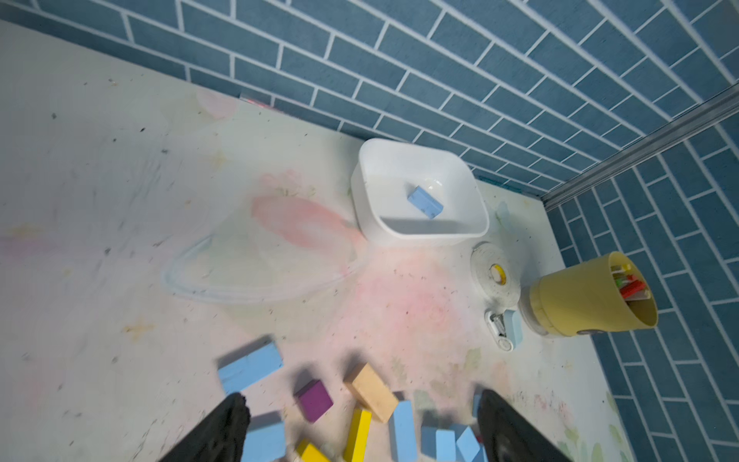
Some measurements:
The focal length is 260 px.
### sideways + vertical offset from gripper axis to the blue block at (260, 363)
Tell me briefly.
Shift 10.8 cm to the left and 14.1 cm down.

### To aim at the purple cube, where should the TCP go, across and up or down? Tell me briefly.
I'd say 5.0 cm to the left and 17.1 cm down.

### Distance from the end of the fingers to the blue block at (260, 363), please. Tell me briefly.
22.3 cm away.

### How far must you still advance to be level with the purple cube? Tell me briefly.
Close to 11.5 cm.

